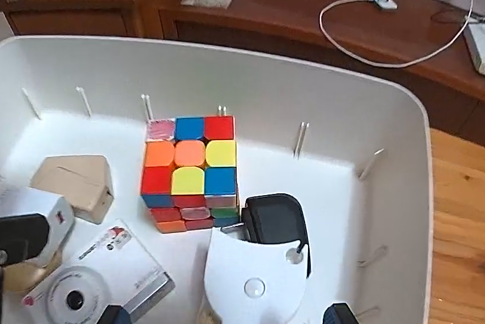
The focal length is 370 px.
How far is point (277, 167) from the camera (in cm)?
25.9
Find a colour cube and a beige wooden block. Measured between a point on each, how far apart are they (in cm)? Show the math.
Colour cube: pixel (191, 171), depth ≈ 19.7 cm
Beige wooden block: pixel (76, 186), depth ≈ 22.9 cm
Difference in the image plane ≈ 8.2 cm
Depth difference = 22.9 - 19.7 = 3.2 cm
Total distance = sqrt(difference in the image plane^2 + depth difference^2) = sqrt(8.2^2 + 3.2^2) = 8.8 cm
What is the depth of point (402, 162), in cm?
19.5
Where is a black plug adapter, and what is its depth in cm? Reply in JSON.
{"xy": [277, 222], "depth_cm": 21.6}
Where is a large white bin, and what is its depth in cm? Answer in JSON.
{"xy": [412, 177], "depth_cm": 17.8}
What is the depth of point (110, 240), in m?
0.22
